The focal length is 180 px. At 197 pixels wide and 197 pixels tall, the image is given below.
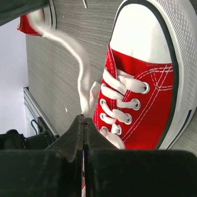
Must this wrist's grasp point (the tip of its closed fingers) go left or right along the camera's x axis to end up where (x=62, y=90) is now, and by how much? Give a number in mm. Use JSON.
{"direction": "left", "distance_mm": 66}

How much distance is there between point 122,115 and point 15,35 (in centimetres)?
59.5

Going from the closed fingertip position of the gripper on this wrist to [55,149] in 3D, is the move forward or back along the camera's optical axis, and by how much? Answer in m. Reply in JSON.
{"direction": "back", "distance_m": 0.072}

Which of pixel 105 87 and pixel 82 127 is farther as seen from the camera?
pixel 105 87

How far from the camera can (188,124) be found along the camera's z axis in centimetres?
16.3

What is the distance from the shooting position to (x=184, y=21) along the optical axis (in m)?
0.12

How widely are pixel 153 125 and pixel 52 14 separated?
11.88 inches

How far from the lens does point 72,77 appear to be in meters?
0.34

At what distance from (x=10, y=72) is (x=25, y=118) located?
227 mm

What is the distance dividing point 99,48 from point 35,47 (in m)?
0.30

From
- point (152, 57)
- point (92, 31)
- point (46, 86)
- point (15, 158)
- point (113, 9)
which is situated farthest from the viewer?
point (46, 86)

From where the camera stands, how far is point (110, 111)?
0.18 m

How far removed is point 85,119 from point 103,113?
59 millimetres

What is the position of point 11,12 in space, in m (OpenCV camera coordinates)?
(-0.066, -0.065, 0.129)

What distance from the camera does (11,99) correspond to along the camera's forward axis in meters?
0.70

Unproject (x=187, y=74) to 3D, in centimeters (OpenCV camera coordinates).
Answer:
(6.2, -1.7, 12.6)

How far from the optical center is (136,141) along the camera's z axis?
0.16 m

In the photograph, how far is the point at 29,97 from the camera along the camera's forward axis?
655 mm

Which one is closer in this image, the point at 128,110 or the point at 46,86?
the point at 128,110

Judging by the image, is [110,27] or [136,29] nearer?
[136,29]

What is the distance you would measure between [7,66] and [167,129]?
0.64 meters

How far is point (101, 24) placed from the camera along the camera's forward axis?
238mm

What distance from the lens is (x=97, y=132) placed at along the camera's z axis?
0.335 ft

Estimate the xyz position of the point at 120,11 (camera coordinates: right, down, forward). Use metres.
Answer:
(0.018, -0.071, 0.146)

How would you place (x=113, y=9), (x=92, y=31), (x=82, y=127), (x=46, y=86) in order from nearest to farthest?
1. (x=82, y=127)
2. (x=113, y=9)
3. (x=92, y=31)
4. (x=46, y=86)

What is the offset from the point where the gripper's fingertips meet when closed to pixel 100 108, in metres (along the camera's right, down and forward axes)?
(0.014, -0.007, 0.040)

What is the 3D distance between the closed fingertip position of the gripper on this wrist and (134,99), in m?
0.04
